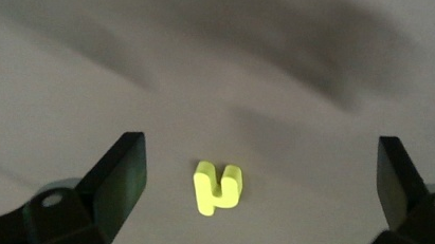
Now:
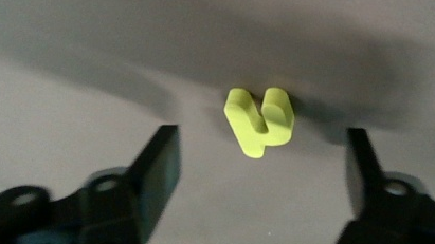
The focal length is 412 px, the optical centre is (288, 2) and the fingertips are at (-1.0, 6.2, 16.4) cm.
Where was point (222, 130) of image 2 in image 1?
[185, 188]
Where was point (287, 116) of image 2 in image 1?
[238, 186]
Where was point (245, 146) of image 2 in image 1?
[201, 205]
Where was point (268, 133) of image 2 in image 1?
[221, 197]
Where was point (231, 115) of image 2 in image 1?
[196, 179]
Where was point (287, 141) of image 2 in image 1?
[234, 204]
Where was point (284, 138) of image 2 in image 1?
[232, 202]
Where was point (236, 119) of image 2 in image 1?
[199, 183]
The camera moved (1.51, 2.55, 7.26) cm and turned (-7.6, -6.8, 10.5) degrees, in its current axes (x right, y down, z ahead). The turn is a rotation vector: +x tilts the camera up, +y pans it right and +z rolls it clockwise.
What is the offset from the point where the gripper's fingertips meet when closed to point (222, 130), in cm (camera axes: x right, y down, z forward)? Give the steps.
Match in image 1: (185, 188)
Lens distortion: small
Corrected for the turn = (185, 188) rotated by (7.6, 6.8, -10.5) degrees = (267, 133)
Disparity in x = 267 - 222 = 45 px
Pixels from centre = 267 - 288 = -21 px
Depth = (focal length · move right - pixels from centre · move ahead) / disparity = (412 · 1.51 - (-21) · 7.26) / 45 = (622.12 - (-152.46)) / 45 = 774.58 / 45 = 17.2 cm
Right of the camera = (x - centre x) · depth / focal length = (222 - 288) · 17.2 / 412 = -2.8 cm
Down from the camera = (y - centre y) · depth / focal length = (130 - 2) · 17.2 / 412 = 5.3 cm
Offset = (right, down, depth) - fingertips = (-2.8, 5.3, 17.2) - (-1.0, 6.2, 16.4) = (-1.8, -0.9, 0.8) cm
Is that point where the fingertips would close? maybe
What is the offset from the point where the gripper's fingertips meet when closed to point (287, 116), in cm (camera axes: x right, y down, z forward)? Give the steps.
Match in image 1: (238, 186)
Lens distortion: small
Corrected for the turn = (238, 186) rotated by (7.6, 6.8, -10.5) degrees = (316, 125)
Disparity in x = 316 - 287 = 29 px
Pixels from centre = 316 - 288 = 28 px
Depth = (focal length · move right - pixels from centre · move ahead) / disparity = (412 · 1.51 - 28 · 7.26) / 29 = (622.12 - 203.28) / 29 = 418.84 / 29 = 14.4 cm
Right of the camera = (x - centre x) · depth / focal length = (287 - 288) · 14.4 / 412 = 0.0 cm
Down from the camera = (y - centre y) · depth / focal length = (116 - 2) · 14.4 / 412 = 4.0 cm
Offset = (right, down, depth) - fingertips = (0.0, 4.0, 14.4) - (-1.0, 6.2, 16.4) = (1.0, -2.2, -2.0) cm
Is that point where the fingertips would close? no
